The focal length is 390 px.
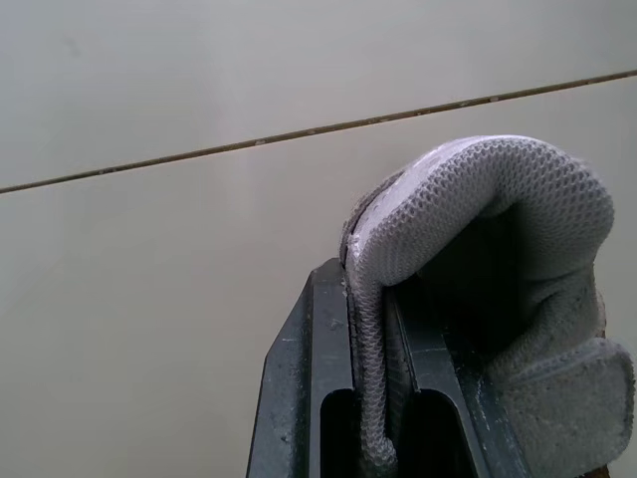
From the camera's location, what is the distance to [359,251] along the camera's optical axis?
0.070 meters

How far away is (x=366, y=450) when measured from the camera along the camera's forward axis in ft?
0.207

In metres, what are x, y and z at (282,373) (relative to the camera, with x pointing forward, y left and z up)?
(0.060, 0.006, -0.021)

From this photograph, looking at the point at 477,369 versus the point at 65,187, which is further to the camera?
the point at 65,187

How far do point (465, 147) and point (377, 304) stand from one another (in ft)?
0.099

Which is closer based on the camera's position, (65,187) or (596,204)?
(596,204)

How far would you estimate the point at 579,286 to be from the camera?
69mm

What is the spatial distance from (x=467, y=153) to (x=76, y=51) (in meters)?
0.137

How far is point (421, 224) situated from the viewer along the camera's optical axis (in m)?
0.064

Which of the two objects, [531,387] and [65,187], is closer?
[531,387]

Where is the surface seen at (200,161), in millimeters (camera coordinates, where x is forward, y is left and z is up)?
(125, 38, 24)

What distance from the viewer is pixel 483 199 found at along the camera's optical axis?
6.3cm

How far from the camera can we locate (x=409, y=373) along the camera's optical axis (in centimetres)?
6.0

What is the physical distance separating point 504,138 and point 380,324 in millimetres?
37

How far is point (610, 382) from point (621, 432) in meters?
0.011

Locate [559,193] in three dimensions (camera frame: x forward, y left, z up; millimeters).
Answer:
(62, -38, 7)

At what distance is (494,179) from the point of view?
0.062 m

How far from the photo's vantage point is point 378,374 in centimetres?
6.6

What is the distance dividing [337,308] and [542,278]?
37 mm

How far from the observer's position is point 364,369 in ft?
0.217
